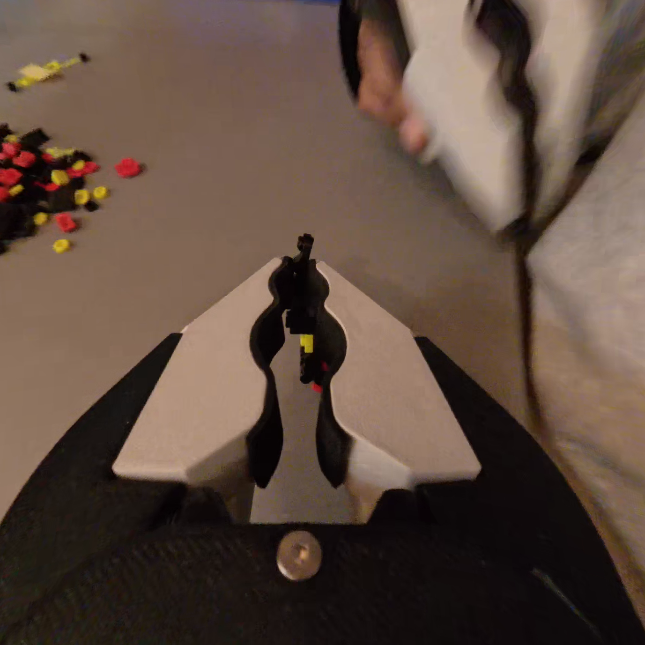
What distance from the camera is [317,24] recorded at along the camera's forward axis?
0.379m

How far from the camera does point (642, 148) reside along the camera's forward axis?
7.16 inches

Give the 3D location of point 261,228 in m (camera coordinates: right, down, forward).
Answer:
(-0.040, -0.063, 0.240)

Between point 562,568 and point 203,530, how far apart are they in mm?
50

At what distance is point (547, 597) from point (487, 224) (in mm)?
246

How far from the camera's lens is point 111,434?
70 millimetres

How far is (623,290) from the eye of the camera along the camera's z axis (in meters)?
0.182

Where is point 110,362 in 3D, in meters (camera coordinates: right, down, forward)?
(-0.108, 0.019, 0.188)

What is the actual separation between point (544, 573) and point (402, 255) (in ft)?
0.656

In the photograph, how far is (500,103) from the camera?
0.430ft

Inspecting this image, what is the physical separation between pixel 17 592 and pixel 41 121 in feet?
1.130

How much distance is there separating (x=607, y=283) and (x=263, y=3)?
447 mm

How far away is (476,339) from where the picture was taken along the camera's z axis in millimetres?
215

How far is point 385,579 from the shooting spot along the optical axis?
2.00 inches

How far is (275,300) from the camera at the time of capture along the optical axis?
0.357ft

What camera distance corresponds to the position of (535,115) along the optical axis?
12.2 cm

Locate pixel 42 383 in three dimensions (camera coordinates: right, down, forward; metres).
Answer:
(-0.137, 0.028, 0.180)
